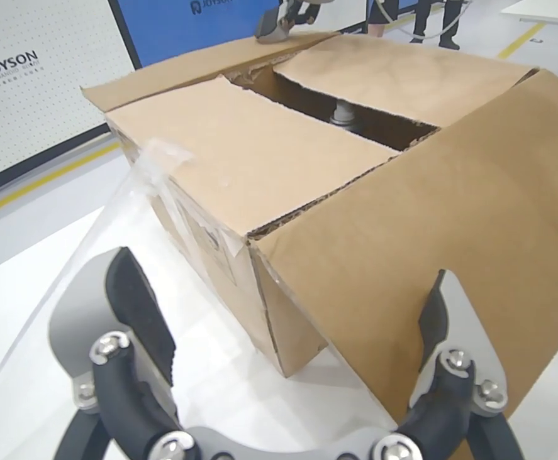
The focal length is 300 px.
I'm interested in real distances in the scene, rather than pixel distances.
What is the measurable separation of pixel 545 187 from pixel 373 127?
192 millimetres

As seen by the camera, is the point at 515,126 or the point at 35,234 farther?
the point at 35,234

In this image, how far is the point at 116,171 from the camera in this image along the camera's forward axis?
1.88 m

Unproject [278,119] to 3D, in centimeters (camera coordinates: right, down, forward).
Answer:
(0.0, -8.0, 22.5)

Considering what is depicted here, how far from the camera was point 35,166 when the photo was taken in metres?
1.96

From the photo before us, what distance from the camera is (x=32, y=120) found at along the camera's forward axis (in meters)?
1.84

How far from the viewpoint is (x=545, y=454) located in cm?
17.7

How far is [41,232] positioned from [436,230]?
190.8 centimetres

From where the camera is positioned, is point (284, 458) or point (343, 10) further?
point (343, 10)

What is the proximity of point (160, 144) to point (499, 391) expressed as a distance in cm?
22.0

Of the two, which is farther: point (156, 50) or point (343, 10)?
point (343, 10)

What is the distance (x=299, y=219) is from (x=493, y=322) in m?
0.10

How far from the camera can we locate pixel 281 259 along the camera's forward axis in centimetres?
12.4

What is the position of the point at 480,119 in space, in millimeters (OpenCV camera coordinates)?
(123, -68, 184)

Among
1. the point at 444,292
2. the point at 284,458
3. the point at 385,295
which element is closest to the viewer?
the point at 284,458

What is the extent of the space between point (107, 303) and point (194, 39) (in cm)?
281.9

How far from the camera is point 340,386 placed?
231mm

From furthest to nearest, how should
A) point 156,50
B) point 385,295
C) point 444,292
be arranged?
point 156,50 > point 385,295 > point 444,292

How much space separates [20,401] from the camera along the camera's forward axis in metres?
0.25

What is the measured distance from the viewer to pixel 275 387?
0.24 m

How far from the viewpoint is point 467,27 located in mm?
3541

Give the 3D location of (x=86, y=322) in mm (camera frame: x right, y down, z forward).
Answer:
(-51, 24, 77)

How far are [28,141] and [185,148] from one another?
7.510 feet
